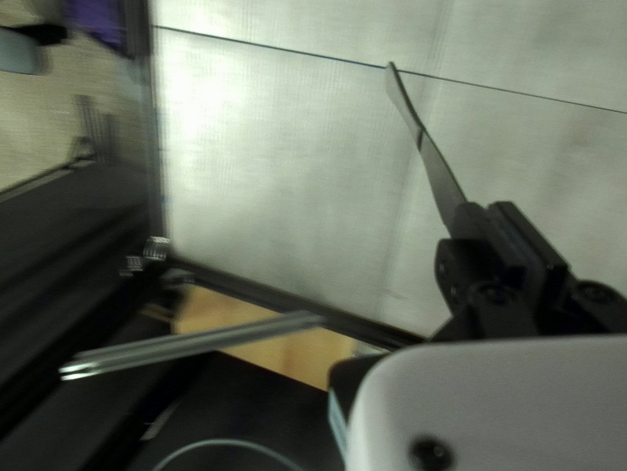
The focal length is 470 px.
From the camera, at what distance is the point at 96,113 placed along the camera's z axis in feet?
5.725

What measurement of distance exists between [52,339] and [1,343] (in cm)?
71.3

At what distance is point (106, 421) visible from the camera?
0.923 meters

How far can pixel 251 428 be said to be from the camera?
0.964 meters

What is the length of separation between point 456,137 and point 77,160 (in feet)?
5.943

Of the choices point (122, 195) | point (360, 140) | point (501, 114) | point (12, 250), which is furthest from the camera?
point (122, 195)

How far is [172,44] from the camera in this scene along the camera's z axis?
0.523 metres

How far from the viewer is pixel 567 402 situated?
75 millimetres

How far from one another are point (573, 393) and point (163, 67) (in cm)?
55.8

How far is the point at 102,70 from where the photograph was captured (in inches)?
64.95

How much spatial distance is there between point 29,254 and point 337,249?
1131 mm

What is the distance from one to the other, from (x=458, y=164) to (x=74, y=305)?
108.3cm

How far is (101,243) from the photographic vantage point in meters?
1.411

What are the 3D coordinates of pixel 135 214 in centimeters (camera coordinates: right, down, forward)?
(-59.8, -7.1, 155.3)

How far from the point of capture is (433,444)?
7.1cm

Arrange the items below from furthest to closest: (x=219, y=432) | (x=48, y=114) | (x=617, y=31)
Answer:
(x=48, y=114)
(x=219, y=432)
(x=617, y=31)

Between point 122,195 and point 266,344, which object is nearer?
point 266,344

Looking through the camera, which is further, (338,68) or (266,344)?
(266,344)

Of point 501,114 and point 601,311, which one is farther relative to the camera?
point 501,114

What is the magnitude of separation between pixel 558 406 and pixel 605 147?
43.6 cm

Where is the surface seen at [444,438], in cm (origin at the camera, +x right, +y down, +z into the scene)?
(2.0, 3.0, 7.1)

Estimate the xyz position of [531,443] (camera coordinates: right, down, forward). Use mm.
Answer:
(32, 30, 69)

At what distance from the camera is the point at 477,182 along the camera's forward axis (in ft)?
1.590
